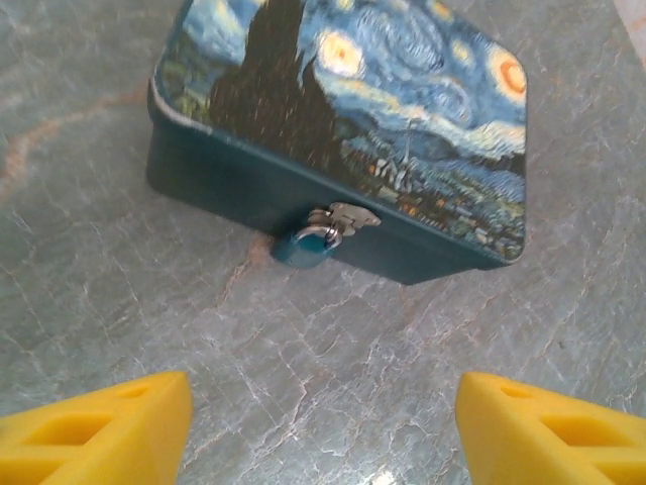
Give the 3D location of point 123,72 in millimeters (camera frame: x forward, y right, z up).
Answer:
(200, -99, 87)

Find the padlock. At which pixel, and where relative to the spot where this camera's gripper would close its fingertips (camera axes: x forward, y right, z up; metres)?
(304, 246), offset (0.098, -0.008, 0.033)

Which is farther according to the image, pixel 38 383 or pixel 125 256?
pixel 125 256

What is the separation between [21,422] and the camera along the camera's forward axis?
6.7cm

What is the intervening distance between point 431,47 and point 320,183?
10.2cm

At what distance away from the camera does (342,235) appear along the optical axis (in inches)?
7.41

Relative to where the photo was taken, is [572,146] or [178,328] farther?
[572,146]

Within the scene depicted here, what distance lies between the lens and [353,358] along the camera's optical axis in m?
0.216

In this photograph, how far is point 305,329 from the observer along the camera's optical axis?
208mm

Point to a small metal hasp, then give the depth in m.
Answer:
(348,214), 0.162 m

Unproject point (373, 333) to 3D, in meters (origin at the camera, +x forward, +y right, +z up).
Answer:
(0.226, 0.032, -0.051)

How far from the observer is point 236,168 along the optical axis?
14.9 centimetres

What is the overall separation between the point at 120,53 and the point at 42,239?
0.104m

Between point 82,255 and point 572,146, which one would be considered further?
point 572,146

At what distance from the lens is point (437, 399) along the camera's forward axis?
234 millimetres

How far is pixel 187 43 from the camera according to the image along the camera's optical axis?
0.135m

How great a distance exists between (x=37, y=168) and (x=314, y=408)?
0.558 ft

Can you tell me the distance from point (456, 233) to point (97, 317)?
0.516ft

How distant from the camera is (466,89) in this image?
19.6 cm
